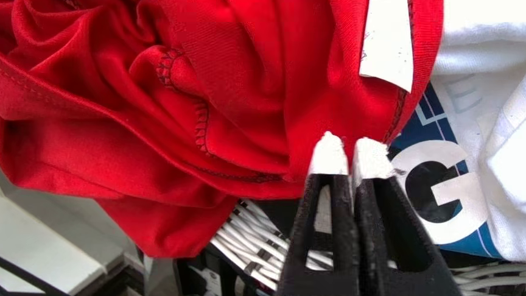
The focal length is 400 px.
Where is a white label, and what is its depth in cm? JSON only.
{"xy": [388, 54], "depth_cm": 11.6}
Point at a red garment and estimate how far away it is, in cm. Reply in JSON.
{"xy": [155, 58], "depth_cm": 16.4}
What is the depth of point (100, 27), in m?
0.17
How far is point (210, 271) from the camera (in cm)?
58.9
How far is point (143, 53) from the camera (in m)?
0.17
